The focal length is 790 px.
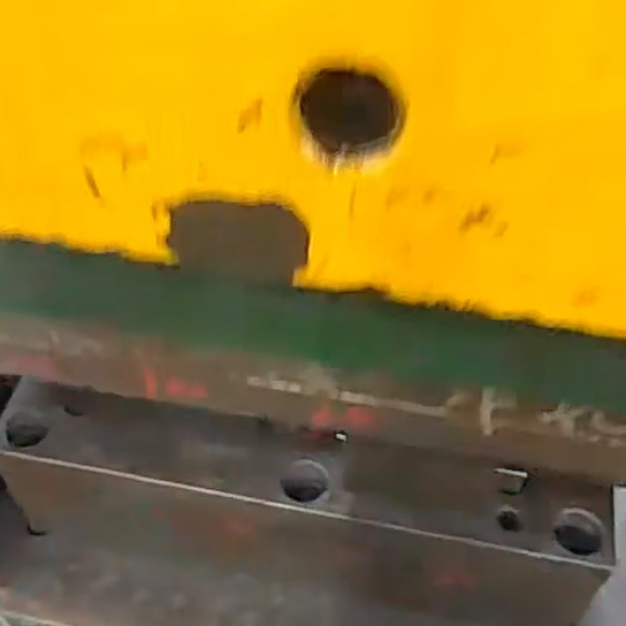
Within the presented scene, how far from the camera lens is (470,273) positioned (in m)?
0.201

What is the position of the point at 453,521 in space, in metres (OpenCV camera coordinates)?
(0.082, 0.123, 0.451)

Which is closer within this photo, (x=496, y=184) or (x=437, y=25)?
(x=437, y=25)

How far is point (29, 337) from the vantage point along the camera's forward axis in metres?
0.308

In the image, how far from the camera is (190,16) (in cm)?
16.9

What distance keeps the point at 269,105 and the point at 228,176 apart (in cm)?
2.2

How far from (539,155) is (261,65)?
61mm

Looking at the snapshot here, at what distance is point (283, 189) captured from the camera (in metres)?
0.193

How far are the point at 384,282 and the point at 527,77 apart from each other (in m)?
0.062

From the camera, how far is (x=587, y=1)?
152 mm

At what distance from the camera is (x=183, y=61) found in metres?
0.176

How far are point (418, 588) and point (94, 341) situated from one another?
11.15 inches

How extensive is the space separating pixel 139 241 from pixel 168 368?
99mm

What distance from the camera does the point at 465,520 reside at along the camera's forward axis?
1.475ft

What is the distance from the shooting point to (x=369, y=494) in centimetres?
45.9

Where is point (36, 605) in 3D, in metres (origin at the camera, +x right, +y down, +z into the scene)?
(-0.191, 0.202, 0.512)

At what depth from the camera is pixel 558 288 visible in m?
0.198

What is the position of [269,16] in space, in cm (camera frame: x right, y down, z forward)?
(-0.9, -5.7, 16.5)

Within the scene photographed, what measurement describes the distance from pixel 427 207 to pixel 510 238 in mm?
21
